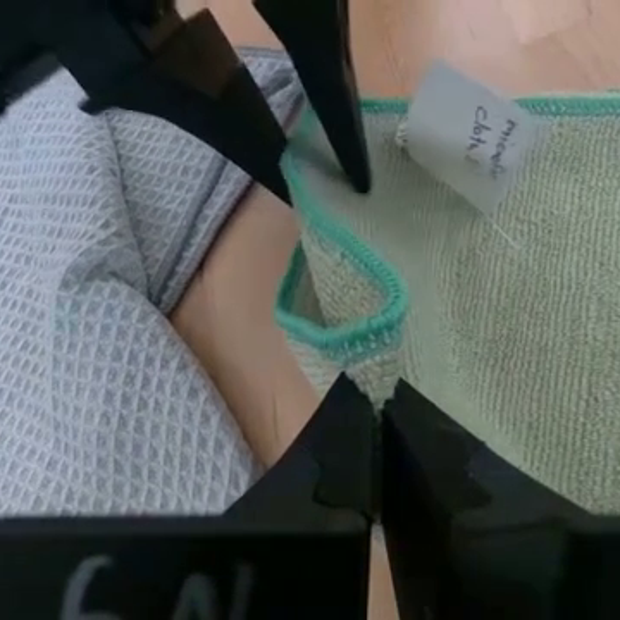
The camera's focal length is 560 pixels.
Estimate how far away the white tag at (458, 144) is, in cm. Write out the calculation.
Physical size ≈ 3.3 cm
Opposite edges: (439, 179), (490, 91)
Size in pixels = √((490 − 439)² + (179 − 91)²) = 102 px
Distance from the camera = focal length × physical size ÷ size in pixels = 560 × 3.3 ÷ 102 = 18.1 cm
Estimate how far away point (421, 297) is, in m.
0.17
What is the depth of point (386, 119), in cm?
20.4
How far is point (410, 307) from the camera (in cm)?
16.9
